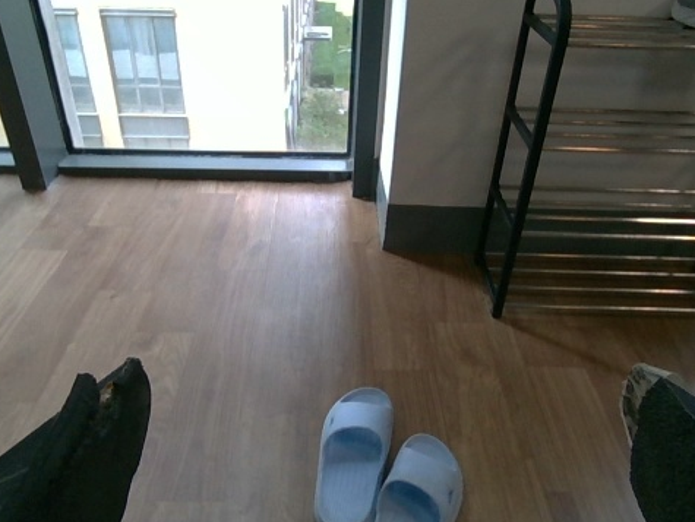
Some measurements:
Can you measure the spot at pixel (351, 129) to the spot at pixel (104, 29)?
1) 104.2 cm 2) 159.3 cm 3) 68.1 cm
3
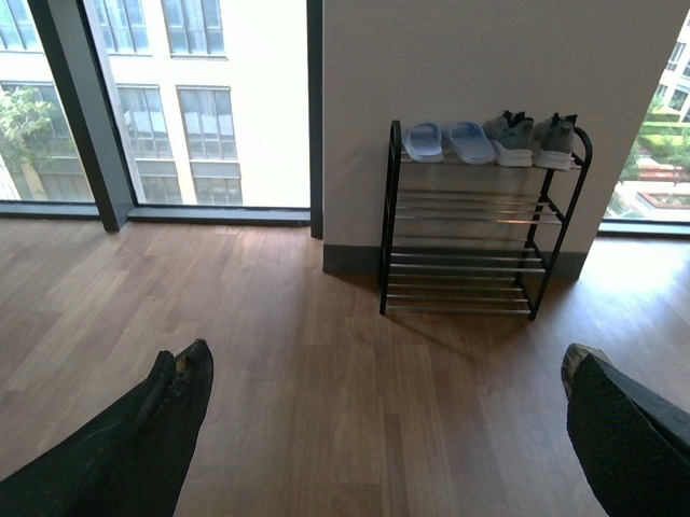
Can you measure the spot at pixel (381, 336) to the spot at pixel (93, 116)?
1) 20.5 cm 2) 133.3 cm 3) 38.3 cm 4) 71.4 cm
2
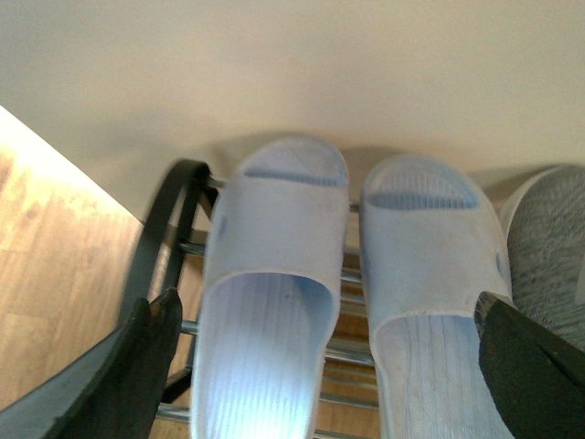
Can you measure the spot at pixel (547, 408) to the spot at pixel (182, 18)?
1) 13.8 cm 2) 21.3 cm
2
